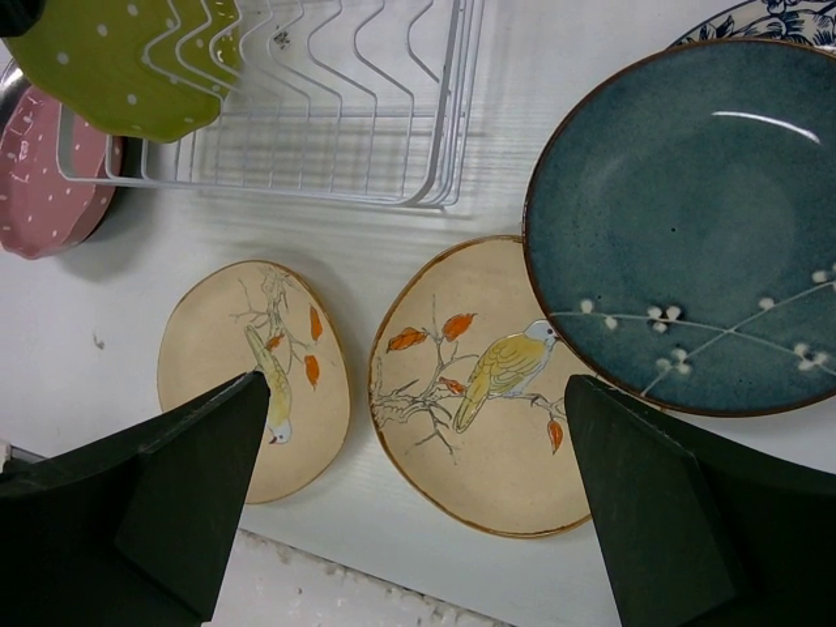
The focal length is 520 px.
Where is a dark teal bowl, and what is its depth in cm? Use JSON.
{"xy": [681, 222], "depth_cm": 30.5}
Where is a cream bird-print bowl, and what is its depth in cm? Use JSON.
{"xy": [251, 316], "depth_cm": 44.6}
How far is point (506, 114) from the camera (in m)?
0.37
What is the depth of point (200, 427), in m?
0.10
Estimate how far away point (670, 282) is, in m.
0.30
